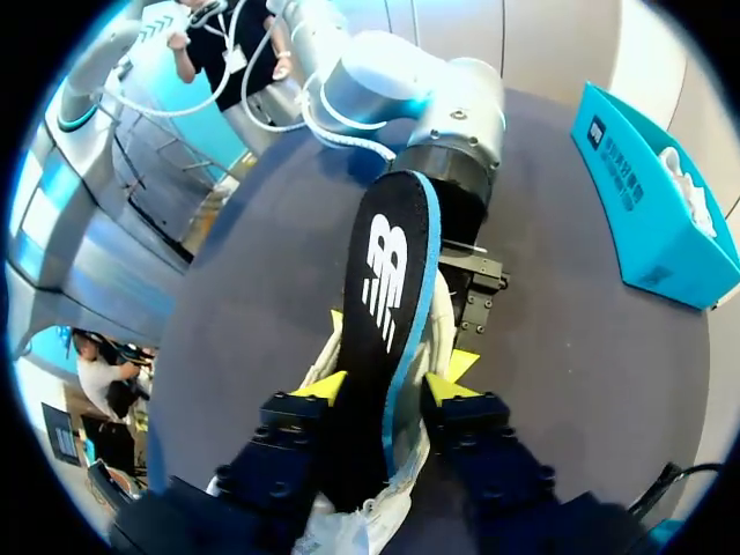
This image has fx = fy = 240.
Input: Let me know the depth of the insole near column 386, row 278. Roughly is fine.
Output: 105 millimeters
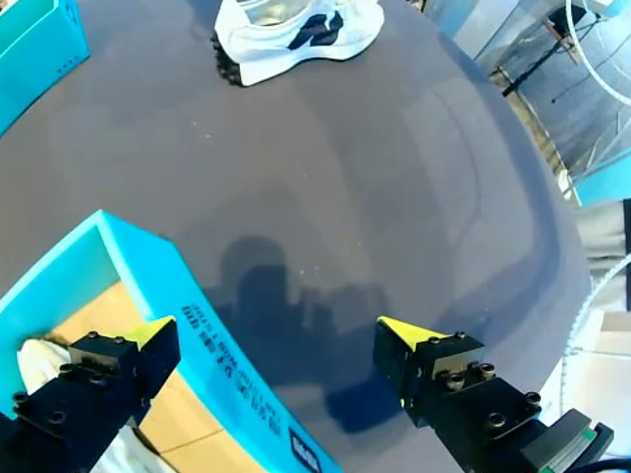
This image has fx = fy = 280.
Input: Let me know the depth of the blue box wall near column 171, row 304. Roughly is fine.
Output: 173 millimeters
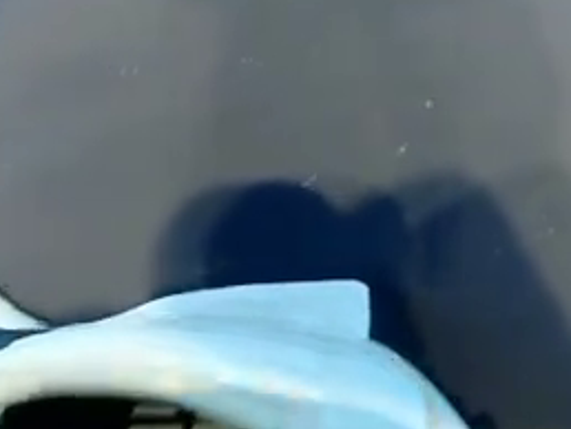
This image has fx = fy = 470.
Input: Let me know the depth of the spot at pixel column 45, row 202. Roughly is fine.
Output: 166 millimeters
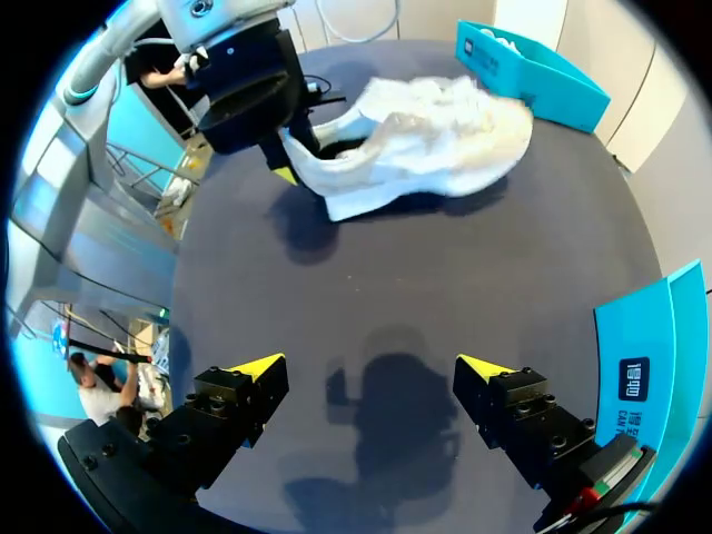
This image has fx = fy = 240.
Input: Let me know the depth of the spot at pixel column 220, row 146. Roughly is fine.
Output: 128 millimeters
